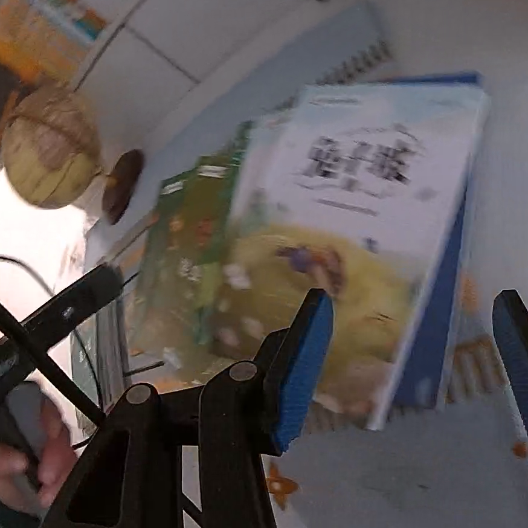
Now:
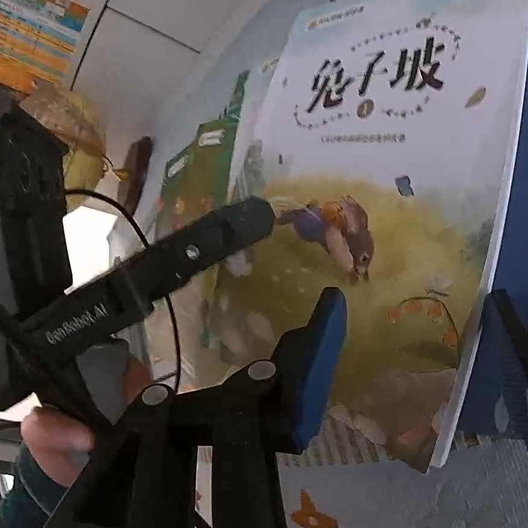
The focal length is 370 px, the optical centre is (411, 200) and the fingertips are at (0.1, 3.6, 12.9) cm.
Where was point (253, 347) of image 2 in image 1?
[244, 342]
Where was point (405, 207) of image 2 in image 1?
[370, 259]
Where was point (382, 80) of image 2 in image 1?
[364, 166]
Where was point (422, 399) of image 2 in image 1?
[367, 382]
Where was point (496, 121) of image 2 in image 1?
[438, 214]
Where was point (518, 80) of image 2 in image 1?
[457, 190]
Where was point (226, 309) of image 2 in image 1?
[225, 310]
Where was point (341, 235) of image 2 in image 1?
[324, 271]
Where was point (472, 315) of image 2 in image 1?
[405, 332]
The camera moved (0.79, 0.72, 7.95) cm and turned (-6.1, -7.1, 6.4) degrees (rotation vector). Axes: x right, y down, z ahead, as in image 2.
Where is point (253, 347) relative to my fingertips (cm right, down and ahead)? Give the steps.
Match in image 1: (244, 342)
Lens distortion: large, but it has little effect on this depth
With the camera's turn undone = (244, 342) rotated by (6.1, 7.1, -6.4) degrees = (314, 307)
Disparity in x = 314 - 253 = 61 px
Pixels from centre = 314 - 411 = -97 px
Depth = (focal length * move right - pixels from centre * move ahead) / disparity = (370 * 0.79 - (-97) * 7.95) / 61 = (292.3 - (-771.15)) / 61 = 1063.45 / 61 = 17.4 cm
Right of the camera: about -8.5 cm
Down from the camera: about 7.9 cm
Offset = (right, down, depth) - fingertips = (-8.5, 7.9, 17.4) - (0.1, 3.6, 12.9) = (-8.6, 4.3, 4.5) cm
If I closed now, would that point be between the fingertips? no
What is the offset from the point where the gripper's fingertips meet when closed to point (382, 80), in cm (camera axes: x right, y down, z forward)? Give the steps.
Match in image 1: (364, 166)
Lens distortion: too large to triangulate
Estimated depth: about 17.6 cm
Right of the camera: about -1.5 cm
Down from the camera: about -5.9 cm
Offset = (right, down, depth) - fingertips = (-1.5, -5.9, 17.6) - (0.1, 3.6, 12.9) = (-1.6, -9.5, 4.7) cm
If I closed now, would that point be between the fingertips? no
